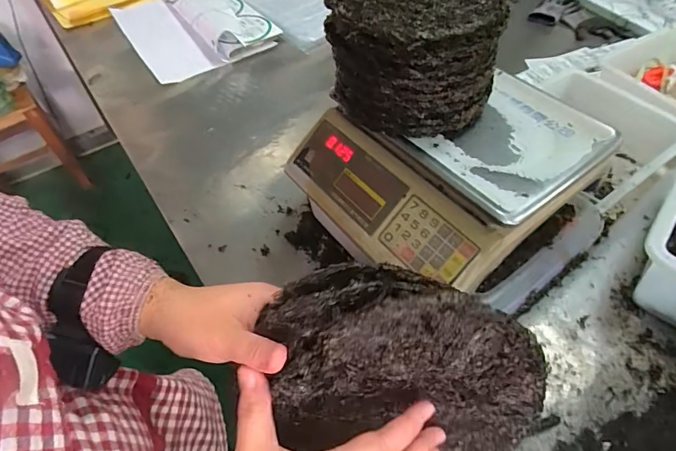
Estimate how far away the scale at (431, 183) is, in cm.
59.9
